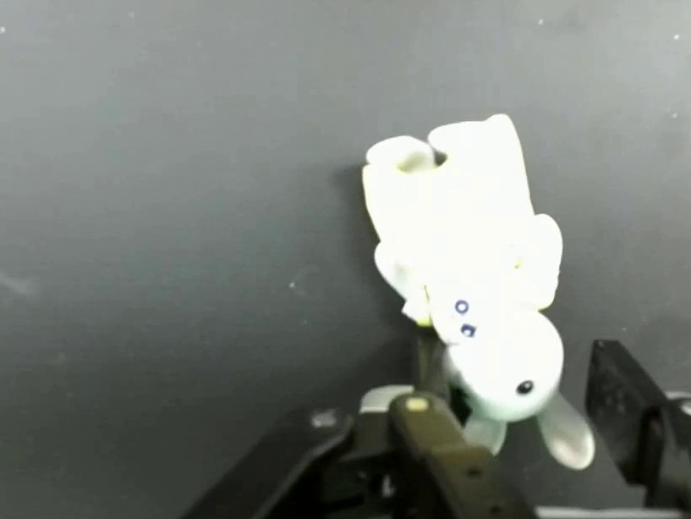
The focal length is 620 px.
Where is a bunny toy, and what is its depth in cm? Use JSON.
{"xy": [470, 248], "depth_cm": 15.2}
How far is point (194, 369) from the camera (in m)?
0.169
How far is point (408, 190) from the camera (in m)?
0.154
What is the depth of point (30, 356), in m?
0.160
